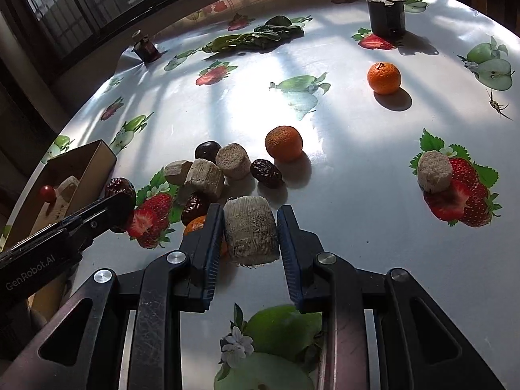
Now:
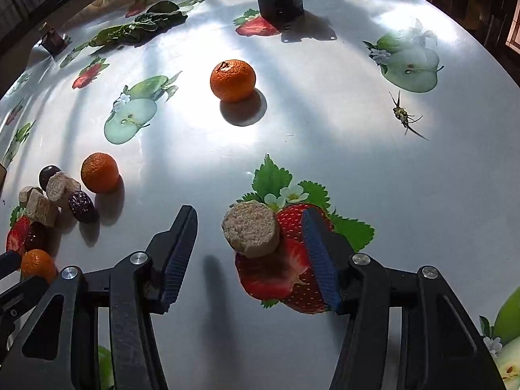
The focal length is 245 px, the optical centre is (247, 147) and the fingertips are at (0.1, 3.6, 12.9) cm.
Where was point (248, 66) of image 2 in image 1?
[396, 67]
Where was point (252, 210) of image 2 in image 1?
[435, 156]
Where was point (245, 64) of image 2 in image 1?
[394, 66]
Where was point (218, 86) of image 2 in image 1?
[378, 81]
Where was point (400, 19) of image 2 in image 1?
[480, 37]
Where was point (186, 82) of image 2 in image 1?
[335, 81]
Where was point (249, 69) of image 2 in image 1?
[397, 70]
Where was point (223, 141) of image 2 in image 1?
[388, 121]
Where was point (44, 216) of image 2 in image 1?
[216, 184]
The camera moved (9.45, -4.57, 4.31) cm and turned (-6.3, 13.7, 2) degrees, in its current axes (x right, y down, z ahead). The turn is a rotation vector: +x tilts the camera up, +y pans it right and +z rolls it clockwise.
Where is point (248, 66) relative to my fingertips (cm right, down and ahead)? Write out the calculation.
In image 1: (396, 67)
Lens distortion: too large to triangulate
Depth ≈ 18.1 cm
Right of the camera ≈ 0.0 cm
Down from the camera ≈ -6.2 cm
Offset = (right, down, depth) − fingertips = (0.0, -6.2, 18.1) − (0.1, 3.6, 12.9) = (-0.1, -9.8, 5.2) cm
Between the fingers? no
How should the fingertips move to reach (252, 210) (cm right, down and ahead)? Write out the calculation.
In image 1: (435, 156)
Lens distortion: too large to triangulate
Depth ≈ 12.0 cm
Right of the camera = (x − centre x) × depth ÷ focal length = (252 − 247) × 12.0 ÷ 245 = 0.2 cm
Down from the camera = (y − centre y) × depth ÷ focal length = (210 − 147) × 12.0 ÷ 245 = 3.1 cm
Offset = (right, down, depth) − fingertips = (0.2, 3.1, 12.0) − (0.1, 3.6, 12.9) = (0.1, -0.5, -0.9) cm
Between the fingers? yes
